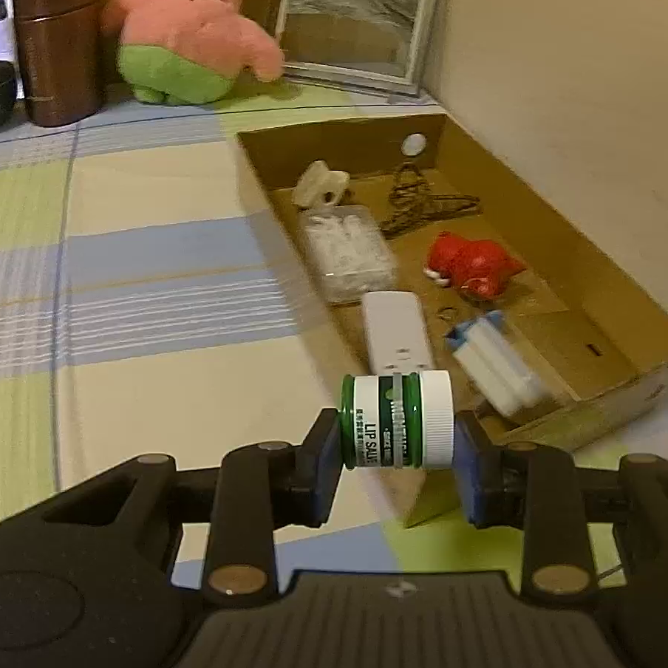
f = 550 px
> To get to the red toy, does the green-and-white jar need to travel up or down in the frame?
up
> quick depth q: does the green-and-white jar need to go farther from the cam or closer to the cam to get to the white remote?
farther
> Taking the red toy as the reference point, is the cardboard box at (608, 276) to the right or to the left in the picture?
right
> Toward the cardboard box at (608, 276), does the green-and-white jar need to move up or down in the image?
up
